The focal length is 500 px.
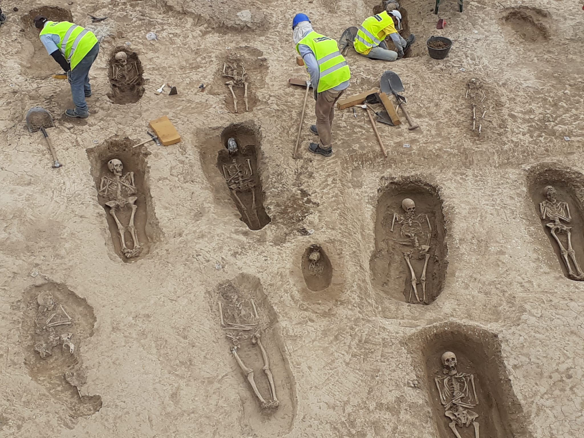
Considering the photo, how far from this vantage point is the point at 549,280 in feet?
22.8

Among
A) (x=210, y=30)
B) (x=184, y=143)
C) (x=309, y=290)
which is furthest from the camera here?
(x=210, y=30)

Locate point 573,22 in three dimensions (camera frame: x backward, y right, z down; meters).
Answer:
(-11.21, 6.29, -4.37)

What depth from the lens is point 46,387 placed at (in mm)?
5969

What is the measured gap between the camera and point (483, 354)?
639 centimetres

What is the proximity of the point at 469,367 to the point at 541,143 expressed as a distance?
14.6 ft

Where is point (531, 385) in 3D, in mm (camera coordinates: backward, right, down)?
(-5953, 2840, 1975)

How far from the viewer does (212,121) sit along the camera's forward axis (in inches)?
358

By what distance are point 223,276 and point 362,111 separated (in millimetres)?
4372

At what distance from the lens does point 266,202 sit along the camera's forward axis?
314 inches

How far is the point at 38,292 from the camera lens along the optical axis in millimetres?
6711

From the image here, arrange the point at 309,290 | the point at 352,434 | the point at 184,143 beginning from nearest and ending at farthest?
the point at 352,434
the point at 309,290
the point at 184,143

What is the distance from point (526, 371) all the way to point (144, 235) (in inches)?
221

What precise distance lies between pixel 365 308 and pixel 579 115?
231 inches

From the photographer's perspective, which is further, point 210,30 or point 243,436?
point 210,30

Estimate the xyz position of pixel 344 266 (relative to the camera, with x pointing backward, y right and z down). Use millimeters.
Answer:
(-7031, 728, 668)

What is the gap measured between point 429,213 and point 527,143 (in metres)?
2.27

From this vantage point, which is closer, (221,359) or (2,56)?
(221,359)

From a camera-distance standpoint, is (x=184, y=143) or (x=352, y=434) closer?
(x=352, y=434)

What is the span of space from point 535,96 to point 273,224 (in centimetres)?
582

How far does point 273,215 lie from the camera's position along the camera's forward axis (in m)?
7.75

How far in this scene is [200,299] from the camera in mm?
6719

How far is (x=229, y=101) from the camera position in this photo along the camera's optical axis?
9.71 meters
